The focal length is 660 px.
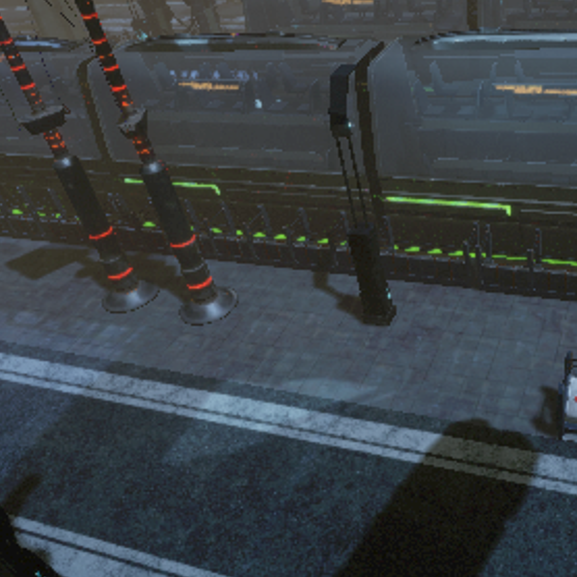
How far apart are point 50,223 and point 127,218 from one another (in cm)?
223

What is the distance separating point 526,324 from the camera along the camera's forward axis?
546 inches

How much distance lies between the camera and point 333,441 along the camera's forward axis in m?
12.8

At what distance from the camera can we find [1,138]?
22657 millimetres

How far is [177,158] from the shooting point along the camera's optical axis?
68.0ft

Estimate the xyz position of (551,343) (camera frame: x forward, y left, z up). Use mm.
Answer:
(13225, -5543, -1167)

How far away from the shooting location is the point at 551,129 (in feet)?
44.7

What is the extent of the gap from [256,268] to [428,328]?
5.49 metres

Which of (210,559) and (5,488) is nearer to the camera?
(210,559)

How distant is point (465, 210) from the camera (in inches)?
618

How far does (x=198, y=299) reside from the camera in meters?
16.9

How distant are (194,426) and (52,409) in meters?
3.44

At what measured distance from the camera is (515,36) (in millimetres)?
13659

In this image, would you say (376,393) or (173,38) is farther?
(173,38)

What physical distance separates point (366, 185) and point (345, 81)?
477 cm

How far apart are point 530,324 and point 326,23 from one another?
14732mm

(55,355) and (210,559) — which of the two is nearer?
(210,559)

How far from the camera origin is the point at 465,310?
14.8 m

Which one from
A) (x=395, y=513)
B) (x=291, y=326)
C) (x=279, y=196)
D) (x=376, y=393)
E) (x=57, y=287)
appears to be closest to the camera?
(x=395, y=513)

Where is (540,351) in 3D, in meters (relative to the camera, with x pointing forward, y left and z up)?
(13.13, -5.27, -1.33)

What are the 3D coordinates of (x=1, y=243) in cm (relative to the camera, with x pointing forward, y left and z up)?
(2266, 843, 139)

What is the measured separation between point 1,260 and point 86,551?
38.5 feet

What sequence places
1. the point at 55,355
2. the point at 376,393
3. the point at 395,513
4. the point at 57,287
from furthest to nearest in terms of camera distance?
the point at 57,287 → the point at 55,355 → the point at 376,393 → the point at 395,513
